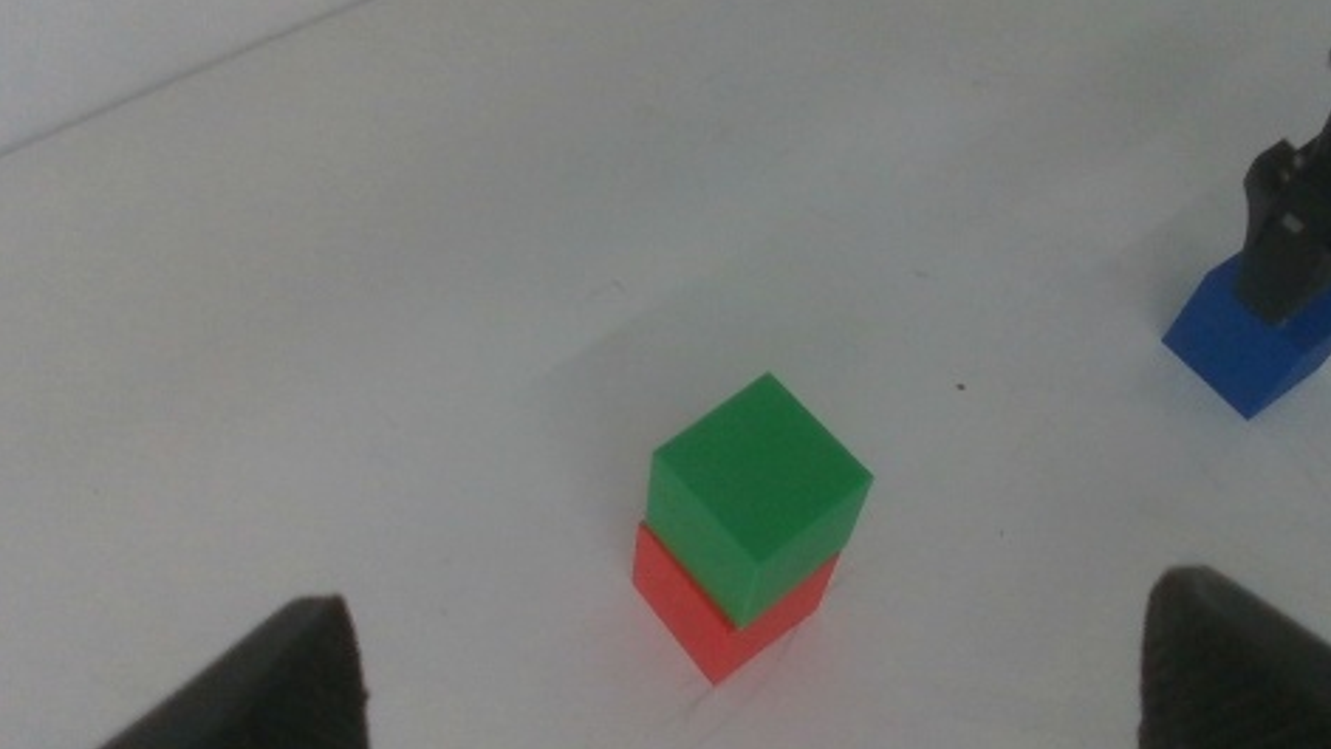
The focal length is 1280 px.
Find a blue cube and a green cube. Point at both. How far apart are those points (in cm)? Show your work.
Blue cube: pixel (1250, 357), depth ≈ 53.7 cm
Green cube: pixel (761, 484), depth ≈ 39.2 cm
Gap across the image ≈ 21.2 cm
Depth gap = 53.7 - 39.2 = 14.5 cm
Straight-line distance = sqrt(gap across the image^2 + depth gap^2) = sqrt(21.2^2 + 14.5^2) = 25.7 cm
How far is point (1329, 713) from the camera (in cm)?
8.8
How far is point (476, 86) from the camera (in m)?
0.655
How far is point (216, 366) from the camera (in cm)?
54.8
